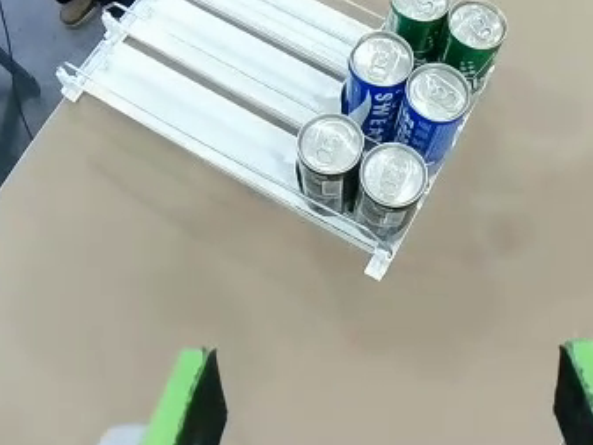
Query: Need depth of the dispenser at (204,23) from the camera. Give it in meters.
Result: Its depth is about 0.652 meters.
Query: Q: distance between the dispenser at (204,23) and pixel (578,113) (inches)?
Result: I get 16.2 inches.
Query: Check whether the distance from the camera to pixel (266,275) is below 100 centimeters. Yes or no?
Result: yes
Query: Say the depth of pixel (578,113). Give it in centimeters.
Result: It's roughly 62.0 centimeters from the lens.
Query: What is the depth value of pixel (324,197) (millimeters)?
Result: Somewhere near 529 millimeters.
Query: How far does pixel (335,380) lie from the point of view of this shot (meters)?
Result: Its depth is about 0.554 meters.
